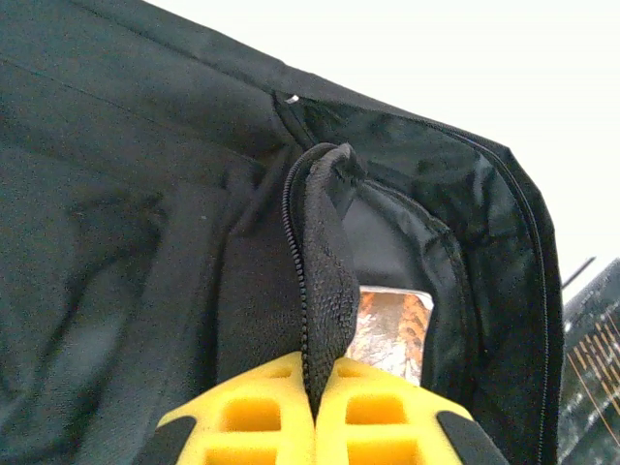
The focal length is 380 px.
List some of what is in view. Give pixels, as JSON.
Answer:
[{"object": "orange-covered book", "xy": [392, 325]}]

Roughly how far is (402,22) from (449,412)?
1.160ft

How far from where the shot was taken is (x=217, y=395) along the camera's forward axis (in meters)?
0.071

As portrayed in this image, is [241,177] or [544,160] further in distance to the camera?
[544,160]

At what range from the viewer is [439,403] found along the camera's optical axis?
0.067 m

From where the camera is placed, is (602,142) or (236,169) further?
(602,142)

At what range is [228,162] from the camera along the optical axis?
24.2 centimetres

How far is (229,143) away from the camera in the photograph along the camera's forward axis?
0.244 meters

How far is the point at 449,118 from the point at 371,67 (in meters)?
0.081

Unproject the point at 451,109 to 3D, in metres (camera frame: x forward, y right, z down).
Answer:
(0.330, 0.123, -0.106)

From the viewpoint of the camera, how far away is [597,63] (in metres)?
0.375

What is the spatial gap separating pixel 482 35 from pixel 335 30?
14.4cm

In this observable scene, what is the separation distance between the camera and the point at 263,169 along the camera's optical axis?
242 millimetres

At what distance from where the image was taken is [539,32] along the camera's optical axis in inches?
14.50

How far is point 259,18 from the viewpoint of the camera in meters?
0.308

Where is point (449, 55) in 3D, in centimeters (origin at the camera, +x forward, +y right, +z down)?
(34.0, 12.5, -15.9)

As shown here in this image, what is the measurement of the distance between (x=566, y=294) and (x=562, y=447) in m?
0.116

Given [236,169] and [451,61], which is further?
[451,61]
